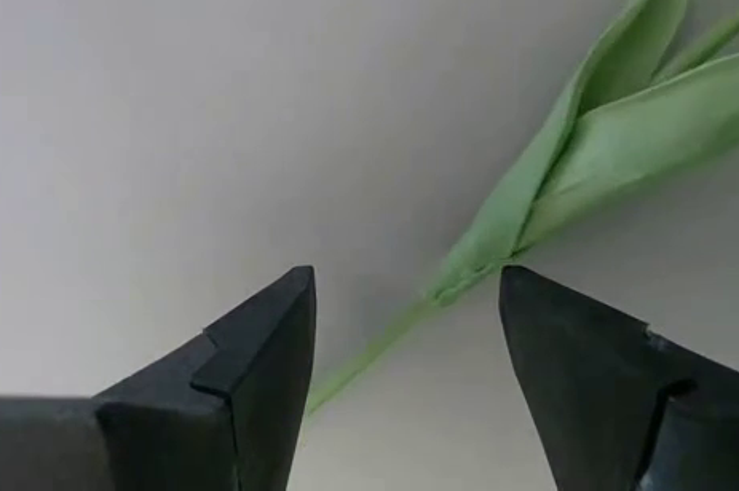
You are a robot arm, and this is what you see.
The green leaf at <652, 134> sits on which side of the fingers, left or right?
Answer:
right
